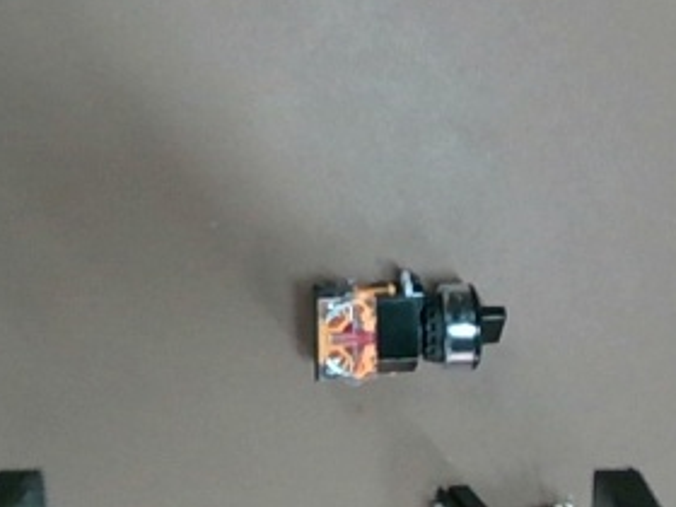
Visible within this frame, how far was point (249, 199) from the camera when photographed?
0.383 m

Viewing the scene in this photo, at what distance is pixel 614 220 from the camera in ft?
1.309

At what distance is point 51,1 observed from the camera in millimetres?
361

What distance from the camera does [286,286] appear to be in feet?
1.281

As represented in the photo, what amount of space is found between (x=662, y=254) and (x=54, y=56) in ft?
0.878

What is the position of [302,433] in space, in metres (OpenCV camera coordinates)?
(-0.014, 0.075, 0.403)

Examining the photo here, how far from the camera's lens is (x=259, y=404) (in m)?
0.399

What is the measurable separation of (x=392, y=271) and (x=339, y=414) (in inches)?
2.54

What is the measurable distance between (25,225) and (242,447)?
0.417 feet

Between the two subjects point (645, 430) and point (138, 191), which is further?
point (645, 430)

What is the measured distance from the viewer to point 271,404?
399 millimetres

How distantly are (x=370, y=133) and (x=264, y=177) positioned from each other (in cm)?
4.7

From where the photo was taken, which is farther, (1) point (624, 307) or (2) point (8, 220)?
(1) point (624, 307)

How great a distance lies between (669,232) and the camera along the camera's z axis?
40.3 cm

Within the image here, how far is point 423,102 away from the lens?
0.382 m

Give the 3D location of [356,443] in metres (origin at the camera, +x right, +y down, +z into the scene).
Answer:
(0.008, 0.080, 0.406)

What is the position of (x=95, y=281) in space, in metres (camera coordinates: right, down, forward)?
(-0.097, 0.010, 0.383)

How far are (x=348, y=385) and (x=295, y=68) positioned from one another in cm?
13.4

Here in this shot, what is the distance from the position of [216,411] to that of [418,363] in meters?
0.087

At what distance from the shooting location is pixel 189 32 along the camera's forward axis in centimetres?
36.8

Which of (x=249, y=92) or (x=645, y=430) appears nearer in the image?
(x=249, y=92)
